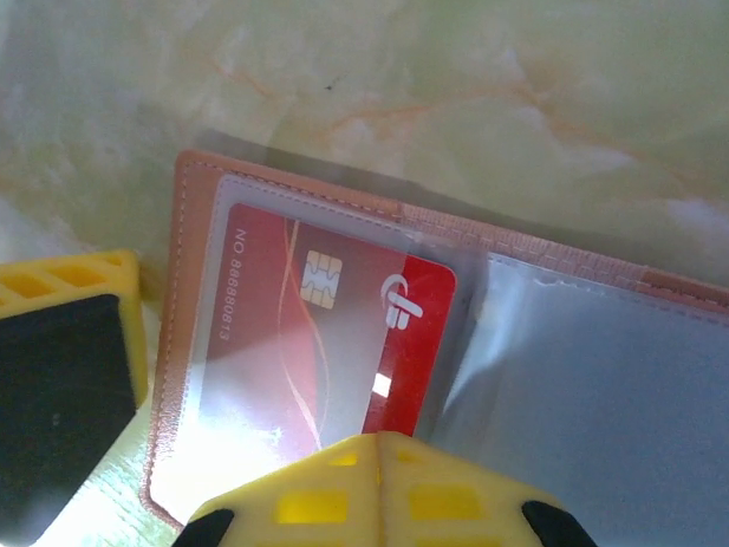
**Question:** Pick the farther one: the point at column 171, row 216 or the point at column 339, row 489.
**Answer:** the point at column 171, row 216

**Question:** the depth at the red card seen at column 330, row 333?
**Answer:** 10.3 centimeters

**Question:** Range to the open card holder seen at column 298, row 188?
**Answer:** 10.2 centimeters

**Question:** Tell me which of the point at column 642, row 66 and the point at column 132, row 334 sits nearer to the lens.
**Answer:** the point at column 642, row 66

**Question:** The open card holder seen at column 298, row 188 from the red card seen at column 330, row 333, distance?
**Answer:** 3.3 centimeters

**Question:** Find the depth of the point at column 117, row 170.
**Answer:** 13.3 centimeters

